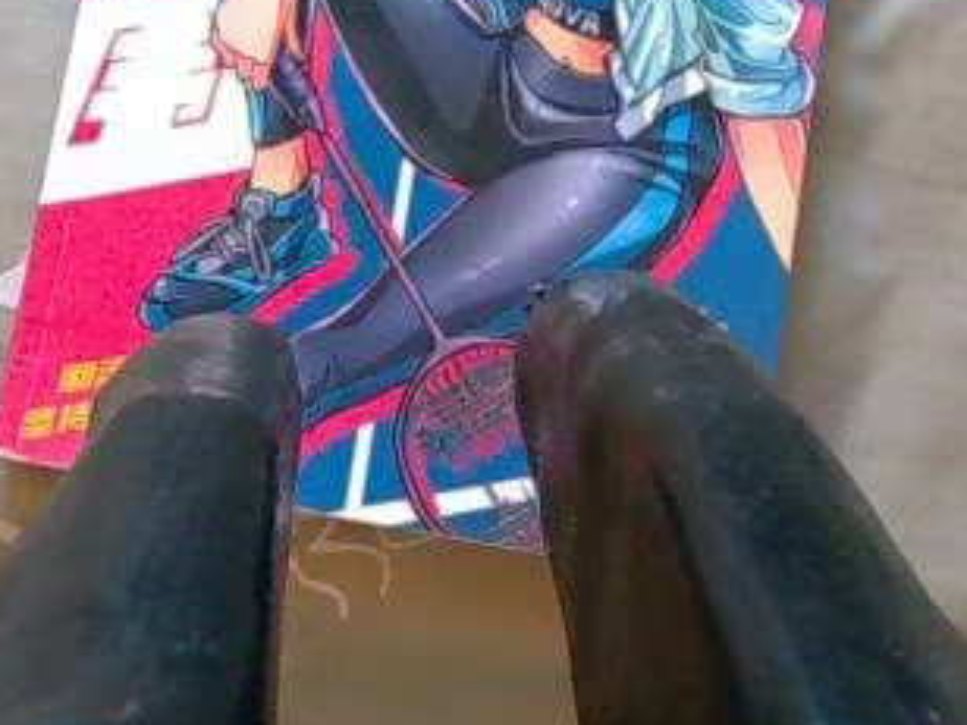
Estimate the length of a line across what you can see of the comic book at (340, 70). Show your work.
Actual size: about 14.4 cm
Edges: (73, 30), (806, 142)
Size in the image = sqrt((806 - 73)^2 + (142 - 30)^2) = 742 px
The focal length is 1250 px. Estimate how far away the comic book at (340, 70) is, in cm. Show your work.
Depth = focal length * actual size / size in the image = 1250 * 14.4 / 742 = 24.3 cm
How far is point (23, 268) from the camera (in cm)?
25.2
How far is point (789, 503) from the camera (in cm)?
6.6
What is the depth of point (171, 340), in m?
0.09
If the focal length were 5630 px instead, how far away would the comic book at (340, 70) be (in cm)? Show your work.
Depth = focal length * actual size / size in the image = 5630 * 14.4 / 742 = 109.3 cm
